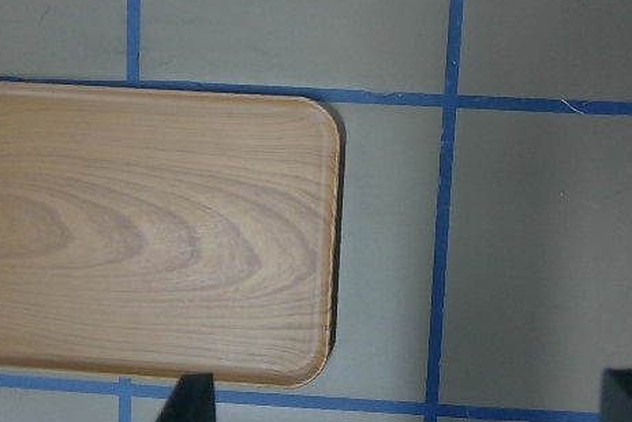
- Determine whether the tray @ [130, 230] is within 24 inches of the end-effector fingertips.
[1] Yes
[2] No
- 1
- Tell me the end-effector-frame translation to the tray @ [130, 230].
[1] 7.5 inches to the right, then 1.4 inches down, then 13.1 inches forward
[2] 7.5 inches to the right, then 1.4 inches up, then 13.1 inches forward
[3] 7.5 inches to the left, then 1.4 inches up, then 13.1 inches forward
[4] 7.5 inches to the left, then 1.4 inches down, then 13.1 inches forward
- 4
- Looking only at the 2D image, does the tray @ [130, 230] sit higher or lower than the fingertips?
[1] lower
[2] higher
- 2
